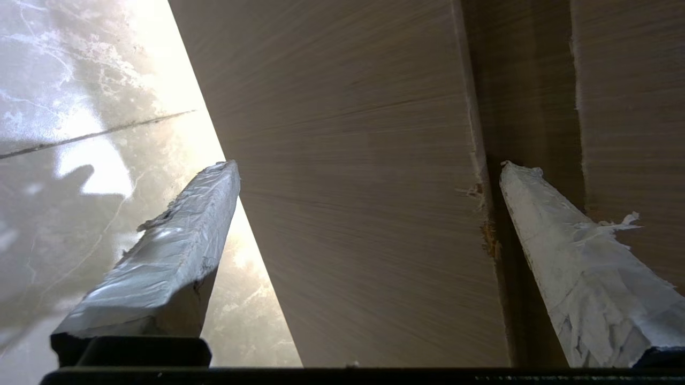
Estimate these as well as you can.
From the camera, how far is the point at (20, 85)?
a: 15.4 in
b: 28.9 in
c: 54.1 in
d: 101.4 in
a
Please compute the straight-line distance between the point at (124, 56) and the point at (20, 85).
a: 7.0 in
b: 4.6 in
b
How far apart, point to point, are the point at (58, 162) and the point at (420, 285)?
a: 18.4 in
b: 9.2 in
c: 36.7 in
a
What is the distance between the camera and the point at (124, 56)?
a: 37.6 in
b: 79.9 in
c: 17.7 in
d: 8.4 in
c
